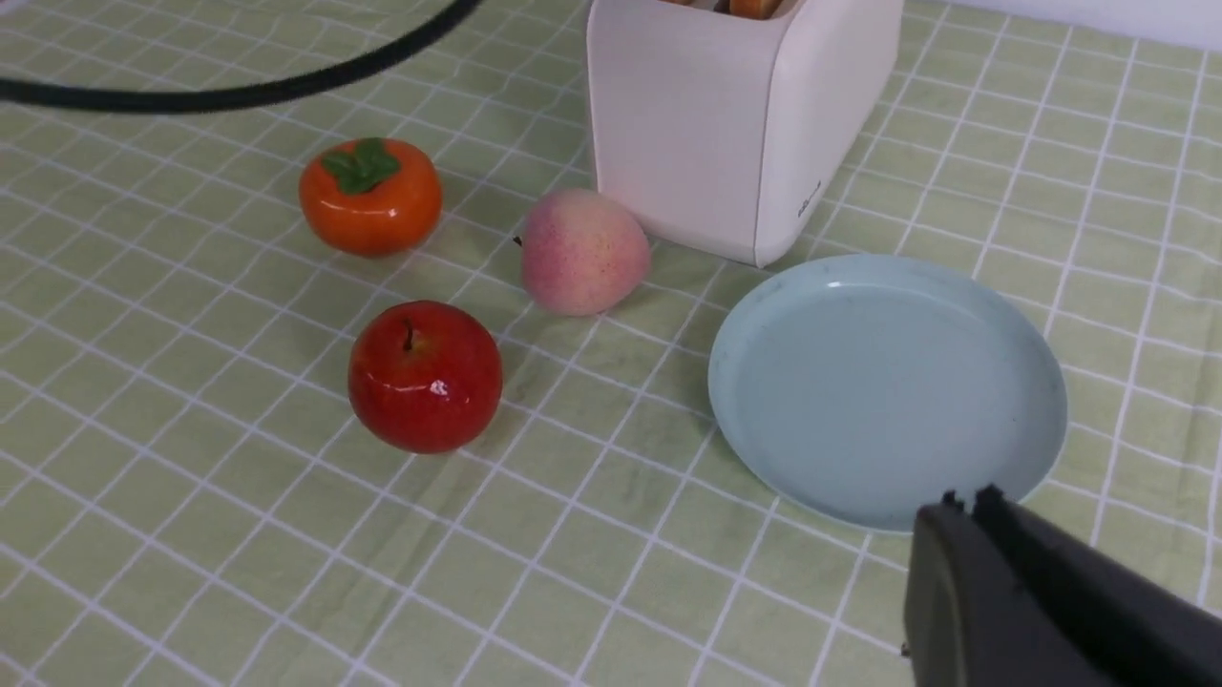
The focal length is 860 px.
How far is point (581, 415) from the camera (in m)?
0.49
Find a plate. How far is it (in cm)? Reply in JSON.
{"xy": [889, 399], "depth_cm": 48.1}
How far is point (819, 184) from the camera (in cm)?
52.6
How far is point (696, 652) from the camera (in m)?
0.40
